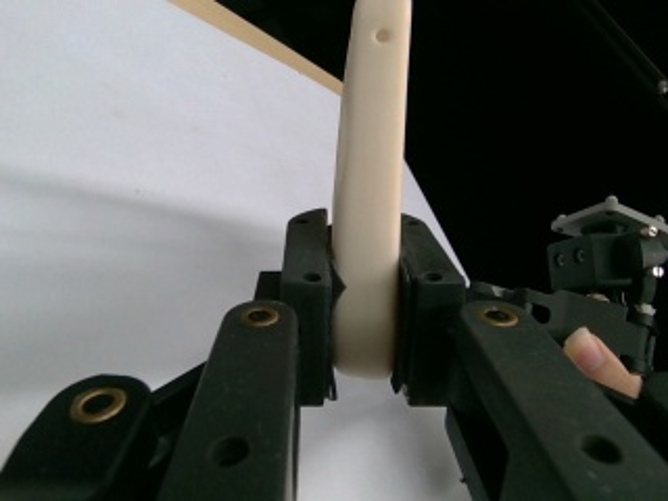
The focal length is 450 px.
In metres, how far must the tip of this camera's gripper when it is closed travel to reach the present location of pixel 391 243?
0.017

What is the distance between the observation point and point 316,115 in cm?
45.3

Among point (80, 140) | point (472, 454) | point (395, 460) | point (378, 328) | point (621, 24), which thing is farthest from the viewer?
point (621, 24)

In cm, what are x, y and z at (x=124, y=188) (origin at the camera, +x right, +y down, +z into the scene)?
(-10.3, -3.0, 22.0)

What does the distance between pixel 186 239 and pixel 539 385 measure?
0.205 m

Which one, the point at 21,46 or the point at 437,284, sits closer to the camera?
the point at 437,284

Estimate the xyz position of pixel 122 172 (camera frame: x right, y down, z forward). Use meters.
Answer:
(-0.106, -0.039, 0.224)

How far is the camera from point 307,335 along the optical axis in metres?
0.084

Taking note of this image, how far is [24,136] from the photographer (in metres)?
0.192

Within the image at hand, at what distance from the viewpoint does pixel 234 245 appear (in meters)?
0.261

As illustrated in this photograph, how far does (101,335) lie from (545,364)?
0.164 m

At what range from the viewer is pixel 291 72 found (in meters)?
0.461

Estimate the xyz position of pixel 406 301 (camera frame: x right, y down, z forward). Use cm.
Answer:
(1.4, 1.0, 8.8)

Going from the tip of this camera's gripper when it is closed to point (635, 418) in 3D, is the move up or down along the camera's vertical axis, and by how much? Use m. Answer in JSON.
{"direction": "down", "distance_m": 0.021}

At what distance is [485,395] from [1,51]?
253 millimetres

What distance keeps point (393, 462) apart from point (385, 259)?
217 millimetres

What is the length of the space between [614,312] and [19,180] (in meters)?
0.270

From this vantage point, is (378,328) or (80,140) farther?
(80,140)

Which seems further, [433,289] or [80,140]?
[80,140]

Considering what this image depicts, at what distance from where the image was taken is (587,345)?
0.205 meters

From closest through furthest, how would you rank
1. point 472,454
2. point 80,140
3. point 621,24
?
1. point 472,454
2. point 80,140
3. point 621,24

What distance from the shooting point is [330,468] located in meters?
0.229

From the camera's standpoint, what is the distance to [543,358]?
0.065 meters

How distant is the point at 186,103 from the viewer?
0.297 m

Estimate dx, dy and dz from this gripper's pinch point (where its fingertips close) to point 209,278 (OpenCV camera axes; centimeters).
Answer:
(-7.2, 1.3, 12.1)

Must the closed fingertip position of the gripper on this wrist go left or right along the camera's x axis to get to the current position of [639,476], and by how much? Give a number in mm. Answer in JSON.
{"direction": "right", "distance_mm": 23}

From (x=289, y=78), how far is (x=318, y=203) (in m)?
0.162
